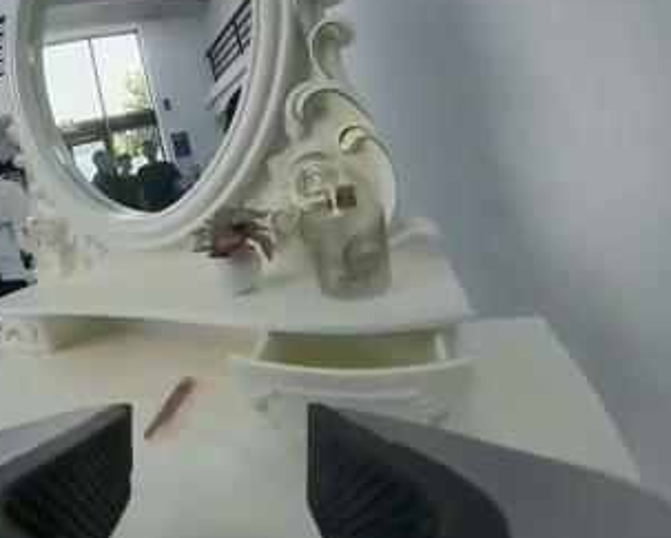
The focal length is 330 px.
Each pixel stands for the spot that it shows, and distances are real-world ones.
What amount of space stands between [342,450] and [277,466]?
0.592 feet

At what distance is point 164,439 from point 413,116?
62.1 centimetres

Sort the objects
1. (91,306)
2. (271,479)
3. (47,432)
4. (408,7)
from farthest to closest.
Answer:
(408,7), (91,306), (271,479), (47,432)

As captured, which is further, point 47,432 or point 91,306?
point 91,306

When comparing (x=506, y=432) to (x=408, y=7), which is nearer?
(x=506, y=432)

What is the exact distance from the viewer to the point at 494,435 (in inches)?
9.61

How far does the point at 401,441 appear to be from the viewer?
7.4 centimetres

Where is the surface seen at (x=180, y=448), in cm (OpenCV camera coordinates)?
(-12.0, 15.5, 24.3)

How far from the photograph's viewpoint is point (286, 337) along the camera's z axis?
294 mm

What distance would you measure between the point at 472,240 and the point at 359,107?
347 mm

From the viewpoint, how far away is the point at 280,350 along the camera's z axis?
11.38 inches

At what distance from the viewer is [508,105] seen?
0.457 metres

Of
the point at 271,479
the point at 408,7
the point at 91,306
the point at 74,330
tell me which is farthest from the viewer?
the point at 408,7

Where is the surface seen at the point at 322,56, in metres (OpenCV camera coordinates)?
(-0.002, -0.220, 0.318)

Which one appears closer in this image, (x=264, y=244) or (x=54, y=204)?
(x=264, y=244)

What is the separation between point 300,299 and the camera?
1.019 ft

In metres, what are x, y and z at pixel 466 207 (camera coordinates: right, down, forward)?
(0.223, -0.100, 0.580)

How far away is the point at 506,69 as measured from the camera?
0.436 metres

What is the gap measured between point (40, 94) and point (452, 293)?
702 mm

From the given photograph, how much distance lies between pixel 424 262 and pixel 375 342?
4.50 inches

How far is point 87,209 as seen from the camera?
0.420 meters

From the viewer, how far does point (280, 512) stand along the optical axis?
0.188 meters

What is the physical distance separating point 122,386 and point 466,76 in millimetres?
649
